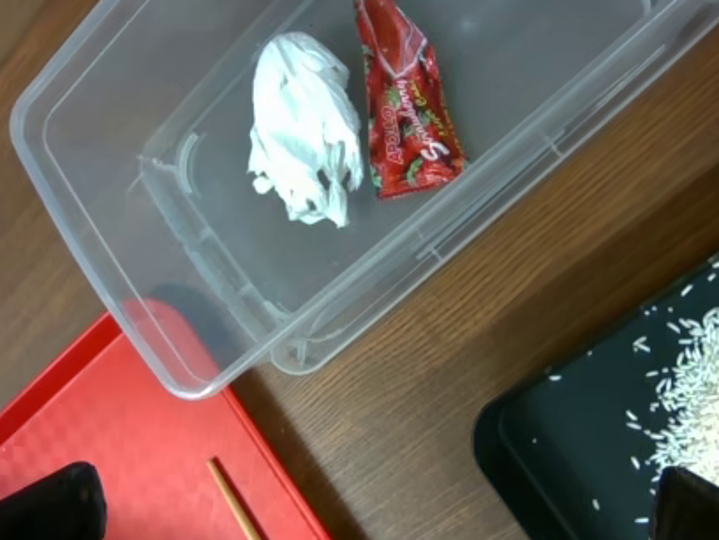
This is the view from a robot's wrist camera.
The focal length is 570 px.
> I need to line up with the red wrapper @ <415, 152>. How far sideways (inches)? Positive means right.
0.7
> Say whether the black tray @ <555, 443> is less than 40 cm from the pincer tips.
yes
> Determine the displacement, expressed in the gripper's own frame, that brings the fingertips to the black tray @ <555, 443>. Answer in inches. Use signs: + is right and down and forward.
3.7, 5.3, 6.7
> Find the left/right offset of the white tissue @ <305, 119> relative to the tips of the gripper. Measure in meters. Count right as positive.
-0.041
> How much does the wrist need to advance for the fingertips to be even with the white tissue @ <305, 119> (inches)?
10.0
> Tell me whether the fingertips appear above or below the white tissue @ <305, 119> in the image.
below
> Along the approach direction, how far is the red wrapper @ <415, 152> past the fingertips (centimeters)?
23.5
